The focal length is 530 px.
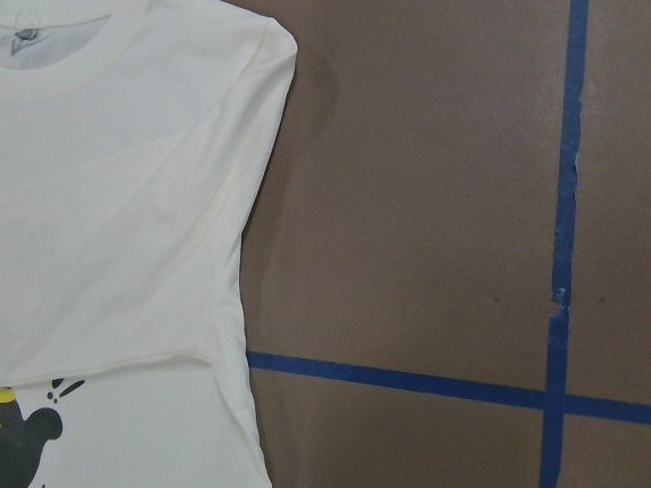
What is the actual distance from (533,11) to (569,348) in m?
0.200

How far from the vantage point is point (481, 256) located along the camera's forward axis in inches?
11.90

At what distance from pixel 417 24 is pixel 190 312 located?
0.772 feet

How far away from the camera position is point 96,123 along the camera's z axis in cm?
38.6

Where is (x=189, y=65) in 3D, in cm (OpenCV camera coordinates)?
(-9.6, -12.7, 37.4)

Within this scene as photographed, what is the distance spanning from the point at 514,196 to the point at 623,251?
0.210 feet

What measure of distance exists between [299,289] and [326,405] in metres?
0.071

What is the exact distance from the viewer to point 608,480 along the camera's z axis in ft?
0.884

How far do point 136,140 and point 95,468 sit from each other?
222 mm

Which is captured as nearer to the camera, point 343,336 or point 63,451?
point 343,336

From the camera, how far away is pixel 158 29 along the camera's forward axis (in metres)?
0.385

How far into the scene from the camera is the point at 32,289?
1.234ft

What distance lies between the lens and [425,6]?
1.101 ft

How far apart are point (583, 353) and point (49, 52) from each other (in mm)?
426

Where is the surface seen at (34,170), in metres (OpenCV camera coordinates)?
(-0.216, -0.055, 0.393)

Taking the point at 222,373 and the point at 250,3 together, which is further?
the point at 250,3

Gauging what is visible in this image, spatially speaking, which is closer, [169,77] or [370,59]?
[370,59]

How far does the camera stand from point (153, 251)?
357 mm

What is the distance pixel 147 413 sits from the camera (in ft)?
1.111

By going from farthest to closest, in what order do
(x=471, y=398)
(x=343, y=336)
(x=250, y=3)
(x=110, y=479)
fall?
(x=250, y=3) → (x=110, y=479) → (x=343, y=336) → (x=471, y=398)

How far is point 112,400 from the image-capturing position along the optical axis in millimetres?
346

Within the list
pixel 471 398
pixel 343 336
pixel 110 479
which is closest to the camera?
pixel 471 398

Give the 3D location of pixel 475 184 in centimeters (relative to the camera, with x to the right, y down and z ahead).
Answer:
(8.8, -3.5, 31.0)
